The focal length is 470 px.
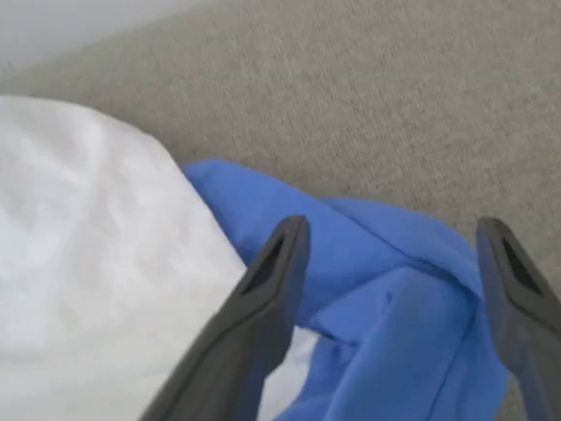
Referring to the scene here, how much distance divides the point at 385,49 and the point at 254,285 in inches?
7.35

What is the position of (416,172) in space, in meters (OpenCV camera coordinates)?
(0.059, -0.016, 0.200)

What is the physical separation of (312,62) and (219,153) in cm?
6.9

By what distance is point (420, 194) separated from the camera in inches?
7.67

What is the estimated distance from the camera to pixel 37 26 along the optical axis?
0.428 m

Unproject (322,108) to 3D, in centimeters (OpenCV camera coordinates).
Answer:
(2.0, -5.1, 23.2)

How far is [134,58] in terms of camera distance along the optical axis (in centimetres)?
30.2

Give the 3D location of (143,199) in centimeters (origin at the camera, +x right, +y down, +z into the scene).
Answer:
(-5.5, -0.5, 21.1)

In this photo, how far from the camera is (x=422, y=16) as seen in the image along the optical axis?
0.243 m

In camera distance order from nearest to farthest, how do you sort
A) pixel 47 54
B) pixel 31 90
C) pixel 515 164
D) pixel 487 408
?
pixel 487 408
pixel 515 164
pixel 31 90
pixel 47 54

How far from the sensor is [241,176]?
20.8cm

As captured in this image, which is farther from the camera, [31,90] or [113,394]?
[31,90]

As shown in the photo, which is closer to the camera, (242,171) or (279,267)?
(279,267)

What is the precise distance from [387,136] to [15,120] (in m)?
0.172

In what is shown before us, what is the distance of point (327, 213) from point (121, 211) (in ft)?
0.283

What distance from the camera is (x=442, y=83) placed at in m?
0.218

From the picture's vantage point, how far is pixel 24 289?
0.220 metres

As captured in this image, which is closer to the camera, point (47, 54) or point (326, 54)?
point (326, 54)

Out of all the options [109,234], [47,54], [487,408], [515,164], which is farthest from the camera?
[47,54]

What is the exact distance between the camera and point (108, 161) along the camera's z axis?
0.725 ft

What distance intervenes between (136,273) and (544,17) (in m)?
0.232

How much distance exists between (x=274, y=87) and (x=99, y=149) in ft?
0.280

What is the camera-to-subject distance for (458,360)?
0.480 feet
